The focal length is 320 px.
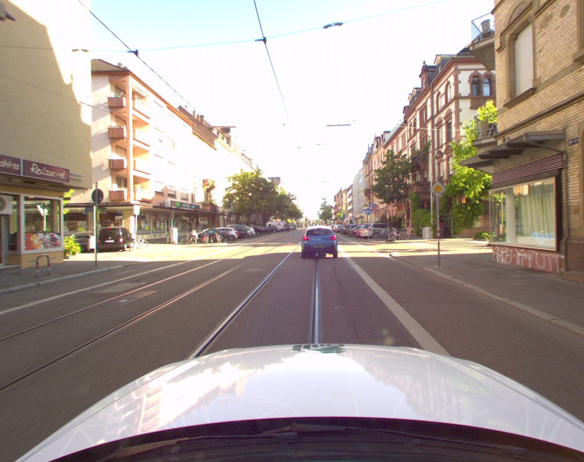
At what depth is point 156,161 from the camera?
35.1 m

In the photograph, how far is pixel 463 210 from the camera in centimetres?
2690

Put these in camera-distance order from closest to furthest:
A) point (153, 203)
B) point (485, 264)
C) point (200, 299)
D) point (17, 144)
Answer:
point (200, 299)
point (485, 264)
point (17, 144)
point (153, 203)

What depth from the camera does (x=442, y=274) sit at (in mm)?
9249

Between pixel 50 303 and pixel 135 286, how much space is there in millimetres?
1890

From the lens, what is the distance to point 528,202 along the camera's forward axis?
10280 millimetres

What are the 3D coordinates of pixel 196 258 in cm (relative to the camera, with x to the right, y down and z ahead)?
(-469, 135, 1638)

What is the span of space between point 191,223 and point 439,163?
32104 millimetres

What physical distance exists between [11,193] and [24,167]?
52.8 inches

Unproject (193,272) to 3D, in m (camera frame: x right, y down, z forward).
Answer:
(-3.31, 1.38, 11.20)

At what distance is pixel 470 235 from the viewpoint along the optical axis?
1072 inches

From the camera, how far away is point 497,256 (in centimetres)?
1116

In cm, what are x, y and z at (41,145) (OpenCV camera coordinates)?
(-947, -323, 1278)

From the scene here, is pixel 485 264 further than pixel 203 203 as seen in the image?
No

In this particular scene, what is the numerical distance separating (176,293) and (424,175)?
34522 mm

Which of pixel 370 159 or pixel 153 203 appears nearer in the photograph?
pixel 153 203

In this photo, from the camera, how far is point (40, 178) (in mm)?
12440

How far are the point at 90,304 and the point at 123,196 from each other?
25.7 meters

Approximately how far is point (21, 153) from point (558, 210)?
1733 cm

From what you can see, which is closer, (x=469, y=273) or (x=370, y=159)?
(x=469, y=273)

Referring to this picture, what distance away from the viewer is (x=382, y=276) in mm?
9111

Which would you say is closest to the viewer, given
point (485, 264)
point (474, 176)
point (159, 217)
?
point (485, 264)

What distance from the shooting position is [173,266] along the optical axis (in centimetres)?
1310
